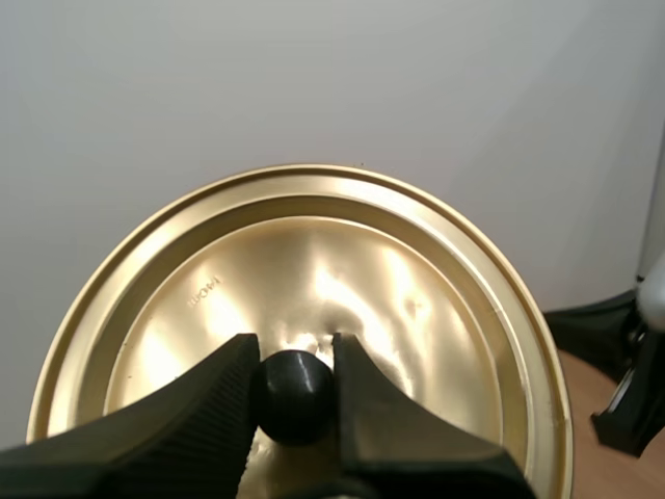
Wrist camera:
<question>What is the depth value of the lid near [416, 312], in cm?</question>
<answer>Around 15.2 cm</answer>
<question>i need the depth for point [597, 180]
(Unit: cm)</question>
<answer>Around 59.5 cm</answer>
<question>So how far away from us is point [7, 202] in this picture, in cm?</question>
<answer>Around 29.9 cm</answer>
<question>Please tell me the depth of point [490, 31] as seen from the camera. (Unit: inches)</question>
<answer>Around 17.1 in</answer>
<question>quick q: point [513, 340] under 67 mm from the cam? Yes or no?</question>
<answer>No</answer>
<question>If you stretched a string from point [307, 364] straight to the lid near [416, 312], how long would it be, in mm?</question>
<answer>Around 52 mm</answer>
